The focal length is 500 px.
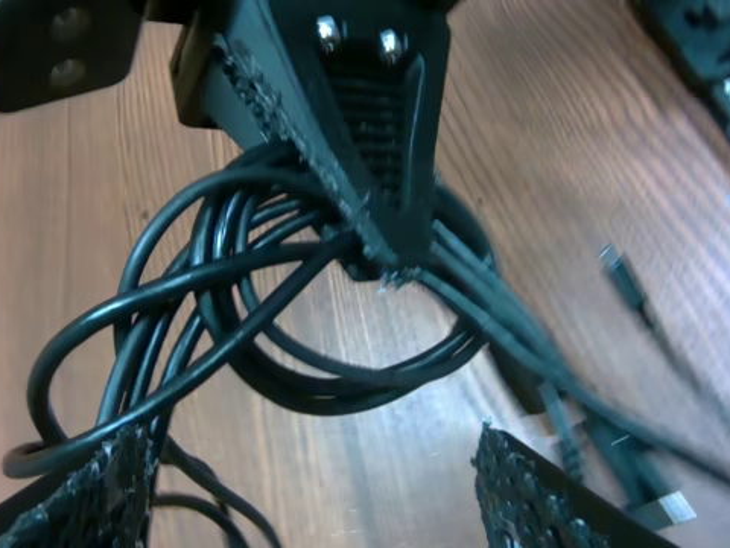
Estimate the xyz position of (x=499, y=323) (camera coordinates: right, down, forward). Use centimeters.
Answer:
(3.9, 1.5, 15.0)

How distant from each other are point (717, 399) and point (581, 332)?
75 mm

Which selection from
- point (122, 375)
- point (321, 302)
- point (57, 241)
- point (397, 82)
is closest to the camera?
point (122, 375)

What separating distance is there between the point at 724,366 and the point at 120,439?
0.33 metres

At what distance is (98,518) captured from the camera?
69mm

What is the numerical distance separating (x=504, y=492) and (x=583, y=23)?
0.40 metres

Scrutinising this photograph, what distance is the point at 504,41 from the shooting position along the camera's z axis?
0.40 meters

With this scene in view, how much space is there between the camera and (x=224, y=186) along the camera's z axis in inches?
4.88

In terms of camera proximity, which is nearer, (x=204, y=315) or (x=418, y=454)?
(x=204, y=315)

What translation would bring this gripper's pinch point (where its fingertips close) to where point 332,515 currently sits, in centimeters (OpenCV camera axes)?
(-1.4, 13.5, 24.9)

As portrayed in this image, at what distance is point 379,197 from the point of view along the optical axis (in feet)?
0.42

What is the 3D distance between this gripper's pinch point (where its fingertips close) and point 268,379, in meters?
0.04

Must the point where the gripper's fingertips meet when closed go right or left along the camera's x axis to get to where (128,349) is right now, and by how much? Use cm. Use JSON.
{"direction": "left", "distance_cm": 3.9}

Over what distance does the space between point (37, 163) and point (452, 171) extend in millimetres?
534

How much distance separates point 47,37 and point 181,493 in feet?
1.23

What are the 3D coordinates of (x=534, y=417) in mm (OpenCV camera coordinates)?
(106, 90, 320)

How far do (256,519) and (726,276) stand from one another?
0.35 m

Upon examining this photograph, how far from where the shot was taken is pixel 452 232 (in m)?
0.15

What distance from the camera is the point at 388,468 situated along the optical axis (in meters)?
0.34

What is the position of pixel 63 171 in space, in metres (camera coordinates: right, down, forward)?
(-0.370, -0.126, 0.573)

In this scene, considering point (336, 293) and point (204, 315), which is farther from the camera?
point (336, 293)

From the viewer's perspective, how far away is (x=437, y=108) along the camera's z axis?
0.15 m

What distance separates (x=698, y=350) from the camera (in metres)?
0.30

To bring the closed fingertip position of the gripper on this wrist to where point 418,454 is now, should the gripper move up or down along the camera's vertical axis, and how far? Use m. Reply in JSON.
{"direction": "down", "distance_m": 0.088}

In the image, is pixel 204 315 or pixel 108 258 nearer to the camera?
pixel 204 315

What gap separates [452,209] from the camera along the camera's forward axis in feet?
0.50

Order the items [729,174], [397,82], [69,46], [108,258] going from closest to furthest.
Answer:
1. [69,46]
2. [397,82]
3. [729,174]
4. [108,258]
